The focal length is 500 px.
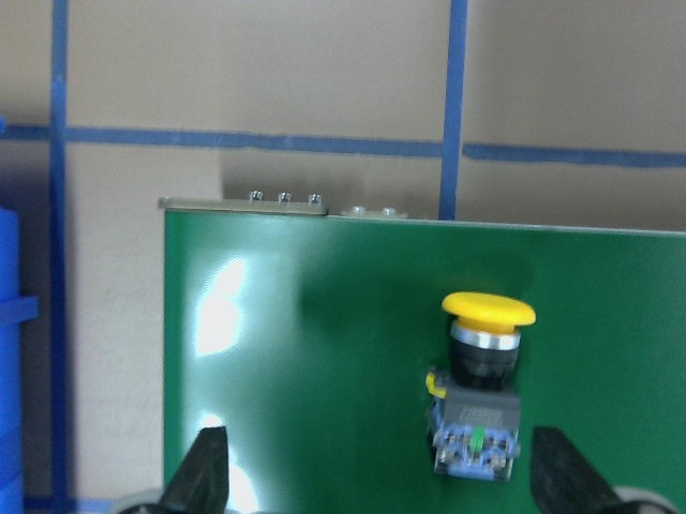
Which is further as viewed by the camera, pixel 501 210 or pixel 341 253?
pixel 501 210

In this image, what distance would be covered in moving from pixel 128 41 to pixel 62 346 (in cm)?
19.4

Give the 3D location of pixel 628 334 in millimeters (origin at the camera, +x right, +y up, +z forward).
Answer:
(136, -36, 238)

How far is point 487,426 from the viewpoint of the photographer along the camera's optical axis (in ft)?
0.739

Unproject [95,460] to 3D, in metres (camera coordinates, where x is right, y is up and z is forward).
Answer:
(-0.161, -0.130, 0.319)

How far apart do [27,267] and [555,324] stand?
310 millimetres

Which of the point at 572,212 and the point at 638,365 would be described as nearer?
the point at 638,365

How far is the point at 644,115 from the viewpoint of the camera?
0.297m

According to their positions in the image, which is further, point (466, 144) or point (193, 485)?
point (466, 144)

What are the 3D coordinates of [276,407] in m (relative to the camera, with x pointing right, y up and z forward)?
(-0.034, -0.073, 0.243)

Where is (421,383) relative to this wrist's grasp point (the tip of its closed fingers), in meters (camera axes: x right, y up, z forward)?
(0.024, -0.003, 0.081)

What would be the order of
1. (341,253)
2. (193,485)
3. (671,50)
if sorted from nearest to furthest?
(193,485) → (341,253) → (671,50)

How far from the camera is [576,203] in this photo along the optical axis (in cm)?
30.2

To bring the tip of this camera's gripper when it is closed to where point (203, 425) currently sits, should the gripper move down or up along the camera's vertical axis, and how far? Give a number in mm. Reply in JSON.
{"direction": "down", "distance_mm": 24}

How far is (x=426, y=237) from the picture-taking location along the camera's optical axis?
0.774ft

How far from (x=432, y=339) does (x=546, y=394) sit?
0.061 m

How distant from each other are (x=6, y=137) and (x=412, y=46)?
0.254 meters

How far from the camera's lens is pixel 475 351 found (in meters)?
0.228

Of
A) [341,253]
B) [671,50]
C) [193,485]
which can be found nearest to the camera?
[193,485]

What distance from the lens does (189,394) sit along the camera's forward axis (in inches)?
9.56

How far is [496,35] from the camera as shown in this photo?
0.970 ft

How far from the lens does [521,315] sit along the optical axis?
228 millimetres

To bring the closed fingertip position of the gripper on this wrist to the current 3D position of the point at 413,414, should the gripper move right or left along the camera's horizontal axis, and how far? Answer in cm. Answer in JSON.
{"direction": "right", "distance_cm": 2.0}

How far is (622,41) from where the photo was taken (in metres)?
0.294

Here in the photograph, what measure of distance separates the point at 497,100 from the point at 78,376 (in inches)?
12.28

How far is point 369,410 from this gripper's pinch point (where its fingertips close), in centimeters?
8.4

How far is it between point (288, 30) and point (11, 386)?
0.900ft
